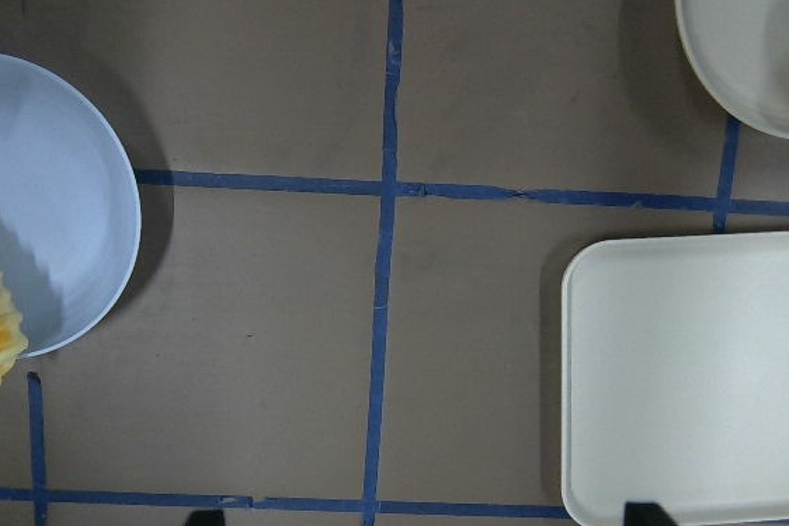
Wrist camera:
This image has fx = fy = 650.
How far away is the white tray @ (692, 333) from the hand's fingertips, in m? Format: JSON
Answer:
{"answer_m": 0.387}
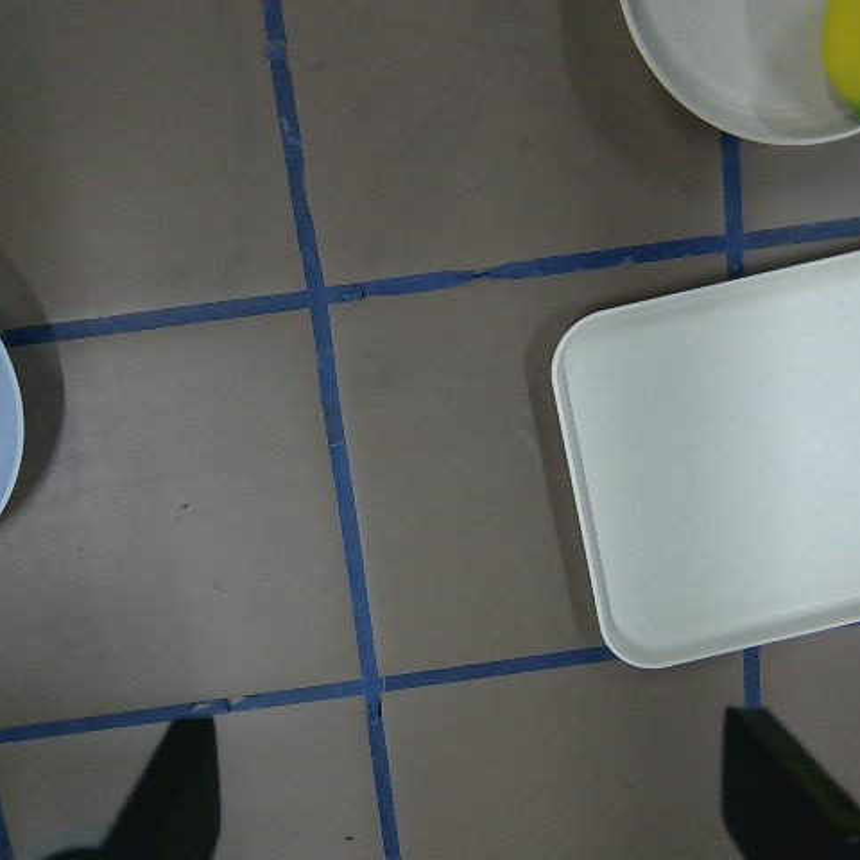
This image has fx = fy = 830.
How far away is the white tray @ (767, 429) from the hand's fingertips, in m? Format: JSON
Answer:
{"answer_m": 0.392}
